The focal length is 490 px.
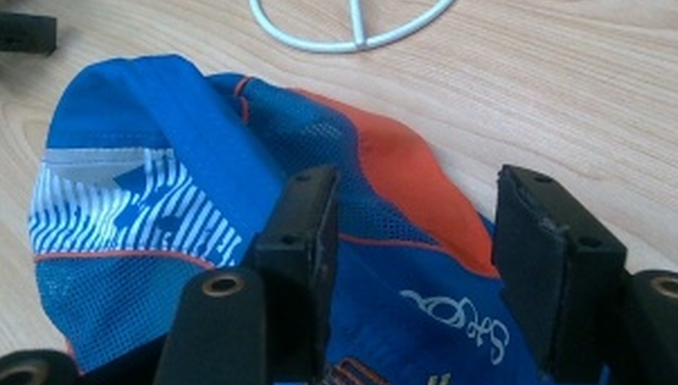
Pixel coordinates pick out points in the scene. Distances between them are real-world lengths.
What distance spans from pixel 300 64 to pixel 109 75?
0.13m

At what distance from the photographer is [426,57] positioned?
9.89 inches

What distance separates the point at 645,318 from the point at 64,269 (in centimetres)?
19.2

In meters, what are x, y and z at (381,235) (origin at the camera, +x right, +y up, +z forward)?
(0.014, -0.013, 0.152)

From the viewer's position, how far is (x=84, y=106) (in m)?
0.17

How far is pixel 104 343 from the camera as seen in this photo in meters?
0.19

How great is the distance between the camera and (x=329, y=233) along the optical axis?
3.49 inches

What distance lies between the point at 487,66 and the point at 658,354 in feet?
0.67

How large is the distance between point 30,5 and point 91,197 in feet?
0.86

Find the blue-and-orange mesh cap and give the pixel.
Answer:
[230,194]

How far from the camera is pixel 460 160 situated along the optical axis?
22.1cm

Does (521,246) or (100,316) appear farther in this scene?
(100,316)

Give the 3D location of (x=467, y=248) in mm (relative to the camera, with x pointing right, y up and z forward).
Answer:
(44, -19, 166)

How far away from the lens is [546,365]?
0.08m

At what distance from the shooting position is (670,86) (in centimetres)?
20.8

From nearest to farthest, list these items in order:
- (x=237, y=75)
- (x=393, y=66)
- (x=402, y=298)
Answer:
(x=402, y=298) < (x=237, y=75) < (x=393, y=66)

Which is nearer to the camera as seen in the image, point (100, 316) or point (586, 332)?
point (586, 332)

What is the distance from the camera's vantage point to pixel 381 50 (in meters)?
0.26
